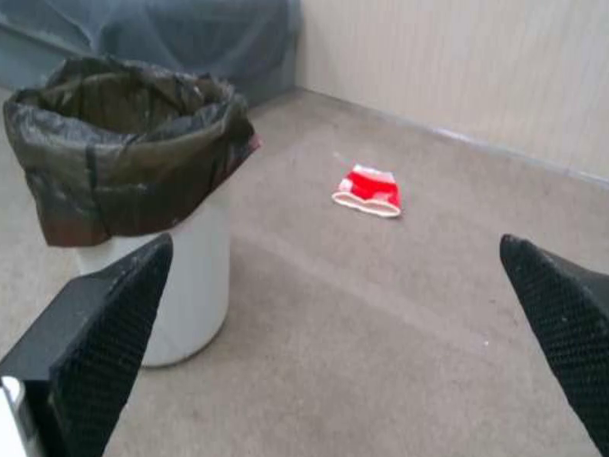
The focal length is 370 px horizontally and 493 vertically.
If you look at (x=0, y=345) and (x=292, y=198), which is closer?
(x=0, y=345)

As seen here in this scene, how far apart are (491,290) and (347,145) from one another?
0.63 metres

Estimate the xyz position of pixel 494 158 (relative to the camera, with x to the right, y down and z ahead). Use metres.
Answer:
(0.641, -0.175, 1.262)

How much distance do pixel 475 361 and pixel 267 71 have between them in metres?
1.11

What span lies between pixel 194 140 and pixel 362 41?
48.37 inches

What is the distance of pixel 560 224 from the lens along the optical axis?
3.119 feet

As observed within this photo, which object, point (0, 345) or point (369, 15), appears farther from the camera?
point (369, 15)

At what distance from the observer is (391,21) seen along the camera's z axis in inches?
54.76

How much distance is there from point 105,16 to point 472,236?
3.090 ft

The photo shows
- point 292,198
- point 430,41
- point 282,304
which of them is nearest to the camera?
point 282,304

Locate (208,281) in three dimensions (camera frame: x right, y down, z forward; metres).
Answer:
(-0.125, 0.053, 0.491)

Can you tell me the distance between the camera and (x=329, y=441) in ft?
1.52

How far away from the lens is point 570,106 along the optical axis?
46.79 inches

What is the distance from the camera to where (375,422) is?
1.607ft

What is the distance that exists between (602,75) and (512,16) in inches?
11.45

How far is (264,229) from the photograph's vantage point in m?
0.82

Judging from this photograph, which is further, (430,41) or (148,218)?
(430,41)

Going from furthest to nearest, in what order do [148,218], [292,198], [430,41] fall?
[430,41] > [292,198] > [148,218]

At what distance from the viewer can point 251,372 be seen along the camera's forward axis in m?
0.53

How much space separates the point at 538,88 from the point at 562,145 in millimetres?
166

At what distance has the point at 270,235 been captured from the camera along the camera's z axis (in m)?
0.80

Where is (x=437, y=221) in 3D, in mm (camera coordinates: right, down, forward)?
(325, -13, 912)

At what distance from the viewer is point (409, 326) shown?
2.070 feet
